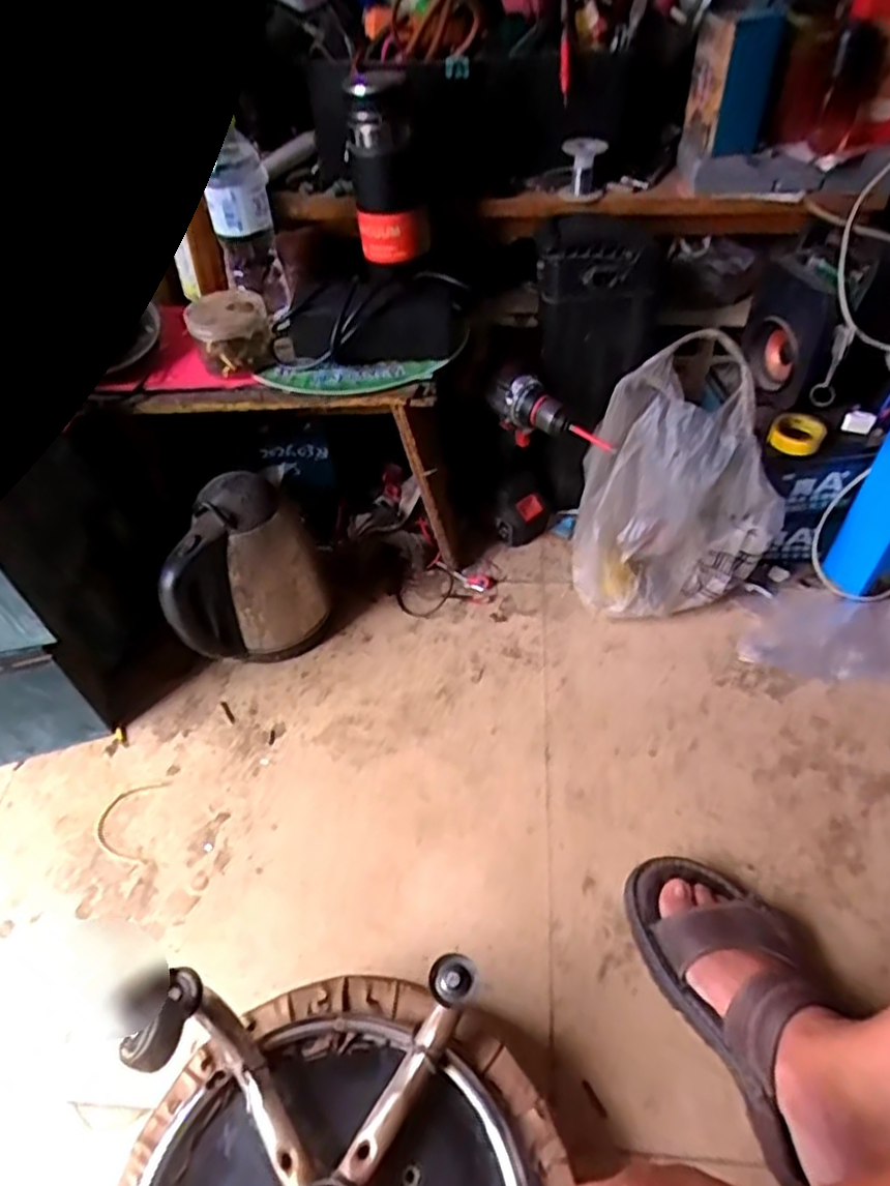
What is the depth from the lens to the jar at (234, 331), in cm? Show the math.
Opposite edges: (184, 324), (271, 324)
Physical size parallel to the image plane ≈ 9.6 cm
Size in pixels = 271 − 184 = 87 px
Focal length ≈ 720 px
Distance from the camera = focal length × physical size ÷ size in pixels = 720 × 9.6 ÷ 87 = 79.4 cm
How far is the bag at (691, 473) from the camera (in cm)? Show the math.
Opposite edges: (685, 334), (684, 611)
Physical size parallel to the image plane ≈ 31.7 cm
Size in pixels = √((685 − 684)² + (611 − 334)²) = 277 px
Distance from the camera = focal length × physical size ÷ size in pixels = 720 × 31.7 ÷ 277 = 82.4 cm
